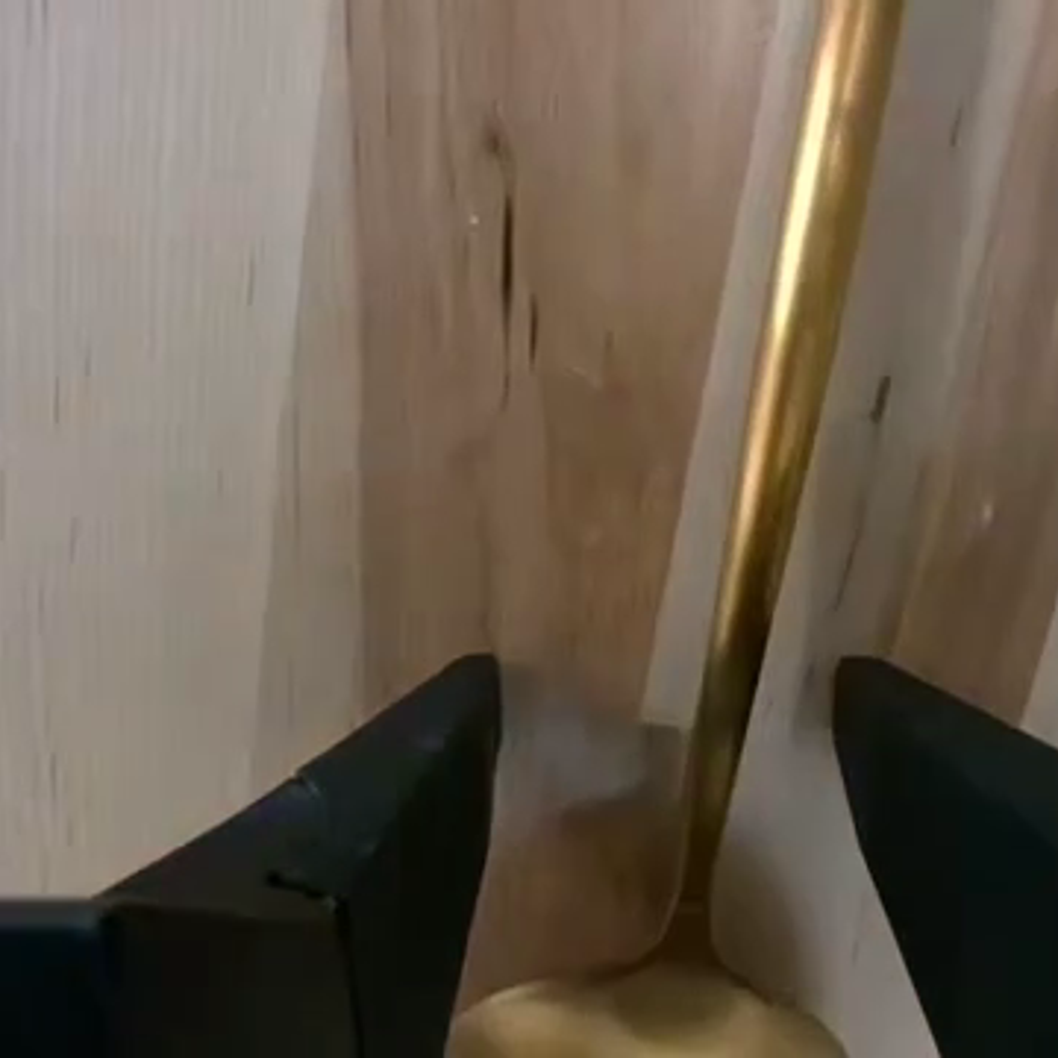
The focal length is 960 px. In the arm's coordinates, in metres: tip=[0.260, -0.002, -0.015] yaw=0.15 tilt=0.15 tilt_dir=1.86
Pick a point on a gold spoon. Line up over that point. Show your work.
Gold spoon: at (777, 468)
Going straight down, the gripper lands at: (679, 702)
Error right in the picture ≈ 0.009 m
Error up in the picture ≈ 0.028 m
Picture right, in the arm's axes = (cos(yaw), sin(yaw)) = (cos(0.15), sin(0.15)) = (0.989, 0.149)
Picture up, in the arm's axes = (-sin(yaw), cos(yaw)) = (-0.149, 0.989)
Move = error right × picture right + error up × picture up = 0.009 × (0.989, 0.149) + 0.028 × (-0.149, 0.989) = (0.005, 0.029) m
New position = tip + move = (0.260, -0.002) + (0.005, 0.029) = (0.265, 0.027) m
Length of the move = √(0.005² + 0.029²) = 0.029 m
Lined up before the move (within 0.02 m)? 0.029 ≥ 0.02, so no
